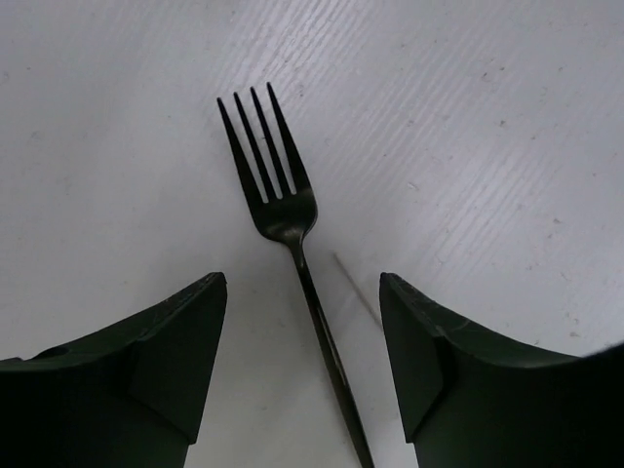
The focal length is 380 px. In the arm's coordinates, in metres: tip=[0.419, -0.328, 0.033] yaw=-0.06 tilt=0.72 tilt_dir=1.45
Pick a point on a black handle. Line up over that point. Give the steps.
Black handle: at (322, 327)
Spot straight below the gripper: (299, 272)
Gap right in the image ≈ 0.009 m
Gap up in the image ≈ -0.024 m
Image right, in the arm's axes = (cos(yaw), sin(yaw)) = (cos(-0.06), sin(-0.06)) = (0.998, -0.060)
Image up, in the arm's axes = (-sin(yaw), cos(yaw)) = (0.060, 0.998)
Move = gap right * image right + gap up * image up = 0.009 * (0.998, -0.060) + (-0.024) * (0.060, 0.998) = (0.008, -0.024) m
Goal = tip + move = (0.419, -0.328) + (0.008, -0.024) = (0.427, -0.352) m
Length of the move = sqrt(0.008^2 + (-0.024)^2) = 0.025 m
Lined up already (within 0.02 m)? 0.025 >= 0.02, so no
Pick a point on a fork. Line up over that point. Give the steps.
Fork: at (283, 218)
Spot straight below the gripper: (299, 272)
Gap right in the image ≈ -0.006 m
Gap up in the image ≈ 0.024 m
Image right, in the arm's axes = (cos(yaw), sin(yaw)) = (cos(-0.06), sin(-0.06)) = (0.998, -0.060)
Image up, in the arm's axes = (-sin(yaw), cos(yaw)) = (0.060, 0.998)
Move = gap right * image right + gap up * image up = -0.006 * (0.998, -0.060) + 0.024 * (0.060, 0.998) = (-0.005, 0.024) m
Goal = tip + move = (0.419, -0.328) + (-0.005, 0.024) = (0.414, -0.304) m
Length of the move = sqrt((-0.005)^2 + 0.024^2) = 0.025 m
Lined up already (within 0.02 m)? 0.025 >= 0.02, so no
